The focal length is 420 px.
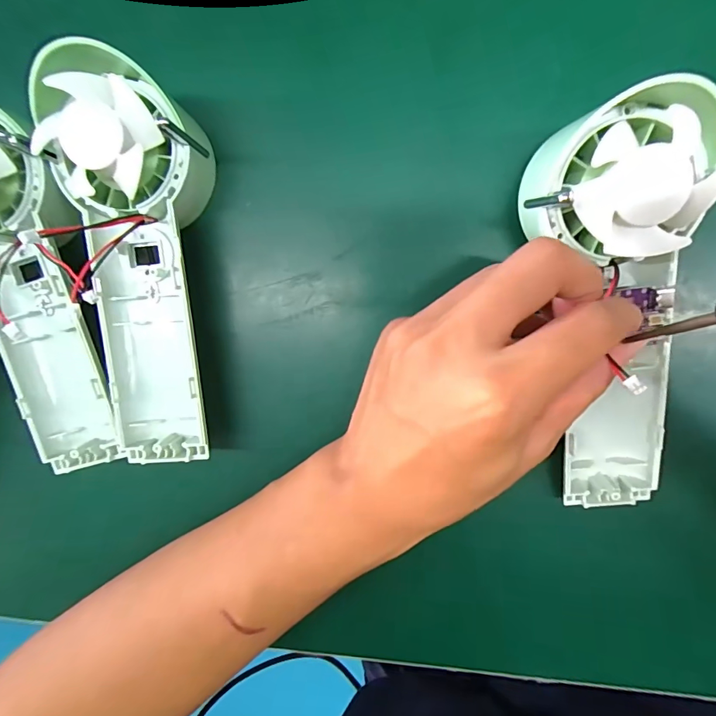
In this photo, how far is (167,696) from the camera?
0.18 meters

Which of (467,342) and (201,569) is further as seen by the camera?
(201,569)

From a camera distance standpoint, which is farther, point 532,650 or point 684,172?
point 532,650

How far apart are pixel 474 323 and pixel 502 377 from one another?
21 mm

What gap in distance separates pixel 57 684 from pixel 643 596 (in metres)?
0.29

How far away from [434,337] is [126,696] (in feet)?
0.65

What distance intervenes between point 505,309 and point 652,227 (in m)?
0.07

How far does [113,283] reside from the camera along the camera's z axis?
19.4 cm

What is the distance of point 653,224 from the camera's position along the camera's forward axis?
15.4 cm

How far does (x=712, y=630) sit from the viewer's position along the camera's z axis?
0.754ft

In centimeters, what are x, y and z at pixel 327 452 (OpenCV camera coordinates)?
(-1.4, 4.4, 19.7)

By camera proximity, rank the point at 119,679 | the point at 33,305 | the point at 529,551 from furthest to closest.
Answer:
the point at 529,551
the point at 33,305
the point at 119,679

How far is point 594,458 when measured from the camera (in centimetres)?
21.2

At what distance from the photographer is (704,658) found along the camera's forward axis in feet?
0.75

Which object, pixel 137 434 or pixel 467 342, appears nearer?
pixel 467 342

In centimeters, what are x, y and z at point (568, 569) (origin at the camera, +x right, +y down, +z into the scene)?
(11.4, 11.4, 22.9)

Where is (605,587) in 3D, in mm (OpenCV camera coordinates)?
(134, 124, 230)

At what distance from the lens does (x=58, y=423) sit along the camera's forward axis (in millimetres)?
208

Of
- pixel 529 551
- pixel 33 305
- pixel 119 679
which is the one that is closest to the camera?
pixel 119 679

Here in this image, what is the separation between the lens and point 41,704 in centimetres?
18.1

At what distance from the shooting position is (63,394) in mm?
210

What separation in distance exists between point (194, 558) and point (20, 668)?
0.320ft
